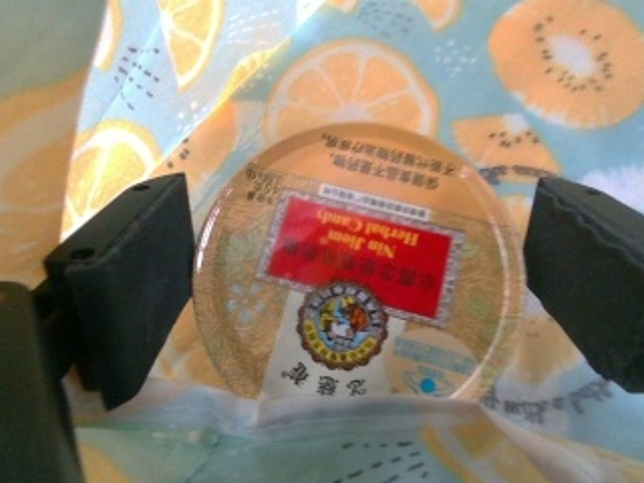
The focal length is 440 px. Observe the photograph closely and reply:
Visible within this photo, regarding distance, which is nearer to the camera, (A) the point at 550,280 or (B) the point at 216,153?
(A) the point at 550,280

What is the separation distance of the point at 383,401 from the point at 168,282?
0.046 meters

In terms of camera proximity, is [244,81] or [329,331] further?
[244,81]

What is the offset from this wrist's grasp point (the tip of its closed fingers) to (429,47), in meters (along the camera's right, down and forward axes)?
(0.026, -0.054, 0.023)

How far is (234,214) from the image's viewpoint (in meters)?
0.087

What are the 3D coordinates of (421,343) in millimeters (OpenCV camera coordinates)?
(18, 18, 79)

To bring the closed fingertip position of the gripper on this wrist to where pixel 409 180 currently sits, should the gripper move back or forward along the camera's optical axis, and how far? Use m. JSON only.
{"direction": "back", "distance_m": 0.020}

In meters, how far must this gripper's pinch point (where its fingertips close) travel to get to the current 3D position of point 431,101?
0.047

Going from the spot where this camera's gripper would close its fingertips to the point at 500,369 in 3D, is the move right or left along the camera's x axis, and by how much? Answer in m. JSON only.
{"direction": "right", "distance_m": 0.025}

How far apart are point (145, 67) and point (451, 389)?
0.408ft

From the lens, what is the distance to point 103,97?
12.7cm

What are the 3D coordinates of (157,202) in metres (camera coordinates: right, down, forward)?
(-0.030, -0.007, 0.080)

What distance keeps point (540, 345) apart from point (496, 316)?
0.036 m

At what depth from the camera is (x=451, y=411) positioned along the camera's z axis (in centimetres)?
7.8

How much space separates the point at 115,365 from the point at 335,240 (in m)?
0.043

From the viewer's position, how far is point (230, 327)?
0.267ft

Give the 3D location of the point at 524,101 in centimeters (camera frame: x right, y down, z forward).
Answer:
(5.9, -4.1, 12.5)

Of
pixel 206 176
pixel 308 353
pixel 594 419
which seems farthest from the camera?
pixel 206 176

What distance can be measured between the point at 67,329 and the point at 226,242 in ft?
0.100

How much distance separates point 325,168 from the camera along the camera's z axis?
0.089m

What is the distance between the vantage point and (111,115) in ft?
0.411

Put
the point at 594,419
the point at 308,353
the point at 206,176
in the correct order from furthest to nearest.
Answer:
the point at 206,176 → the point at 594,419 → the point at 308,353

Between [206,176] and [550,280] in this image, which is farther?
[206,176]

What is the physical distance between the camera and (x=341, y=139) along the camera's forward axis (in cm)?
9.0

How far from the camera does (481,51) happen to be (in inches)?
5.11

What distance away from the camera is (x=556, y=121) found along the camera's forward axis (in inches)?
4.82
